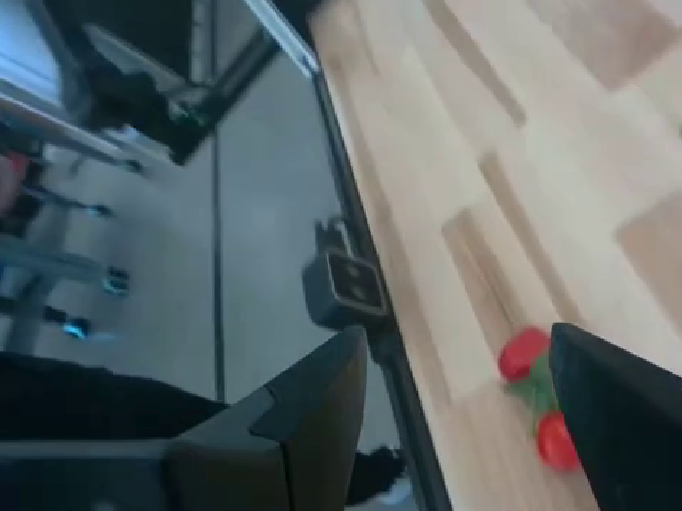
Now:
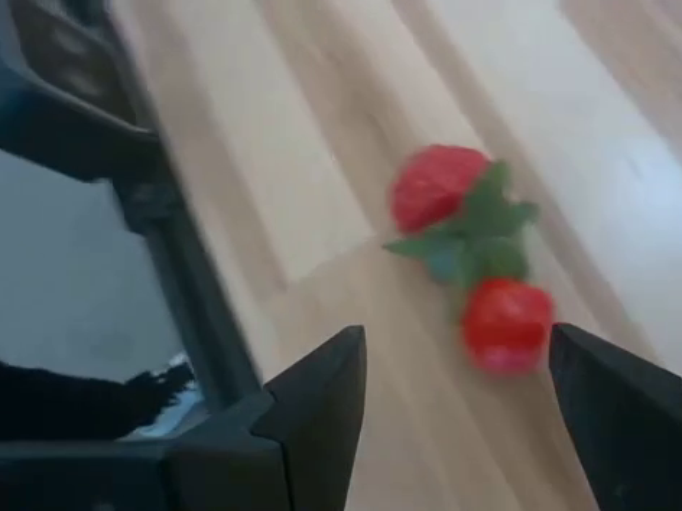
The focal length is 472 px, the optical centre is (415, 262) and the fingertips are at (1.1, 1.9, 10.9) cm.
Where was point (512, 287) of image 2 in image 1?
[562, 421]
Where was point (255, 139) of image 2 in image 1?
[438, 313]
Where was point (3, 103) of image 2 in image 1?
[329, 310]
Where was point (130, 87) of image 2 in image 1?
[379, 286]
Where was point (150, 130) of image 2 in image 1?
[388, 309]
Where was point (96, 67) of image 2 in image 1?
[365, 281]
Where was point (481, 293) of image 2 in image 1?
[546, 421]
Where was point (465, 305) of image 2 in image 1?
[538, 426]
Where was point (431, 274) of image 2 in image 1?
[521, 406]
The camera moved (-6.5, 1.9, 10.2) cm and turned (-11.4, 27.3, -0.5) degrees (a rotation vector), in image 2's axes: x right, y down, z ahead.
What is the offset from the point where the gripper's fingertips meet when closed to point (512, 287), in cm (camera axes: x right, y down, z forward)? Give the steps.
Same point in image 1: (562, 421)
Lens distortion: small
Corrected for the turn = (562, 421) rotated by (11.4, -27.3, 0.5) degrees = (329, 317)
Disparity in x = 329 − 512 = -183 px
Pixels from centre = 329 − 415 = -86 px
Depth = (focal length × move right − pixels from centre × move ahead) ÷ disparity = (472 × (-6.5) − (-86) × 10.2) ÷ (-183) = (-3068 − (-877.2)) ÷ (-183) = -2190.8 ÷ (-183) = 12.0 cm
Right of the camera = (x − centre x) × depth ÷ focal length = (512 − 415) × 12.0 ÷ 472 = 2.5 cm
Down from the camera = (y − centre y) × depth ÷ focal length = (287 − 262) × 12.0 ÷ 472 = 0.6 cm
Offset = (right, down, depth) − fingertips = (2.5, 0.6, 12.0) − (1.1, 1.9, 10.9) = (1.4, -1.3, 1.1) cm
Between the fingers? maybe
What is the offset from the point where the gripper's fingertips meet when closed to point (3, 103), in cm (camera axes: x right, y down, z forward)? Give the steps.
Same point in image 1: (329, 310)
Lens distortion: small
Corrected for the turn = (329, 310) rotated by (11.4, -27.3, 0.5) degrees = (50, 212)
Disparity in y = 212 − 103 = 109 px
Pixels from centre = 212 − 262 = -50 px
Depth = (focal length × move down − pixels from centre × move ahead) ÷ disparity = (472 × 1.9 − (-50) × 10.2) ÷ 109 = (896.8 − (-510)) ÷ 109 = 1406.8 ÷ 109 = 12.9 cm
Right of the camera ≈ -11.4 cm
Down from the camera ≈ -4.4 cm
Offset = (right, down, depth) − fingertips = (-11.4, -4.4, 12.9) − (1.1, 1.9, 10.9) = (-12.5, -6.3, 2.0) cm
Between the fingers? no
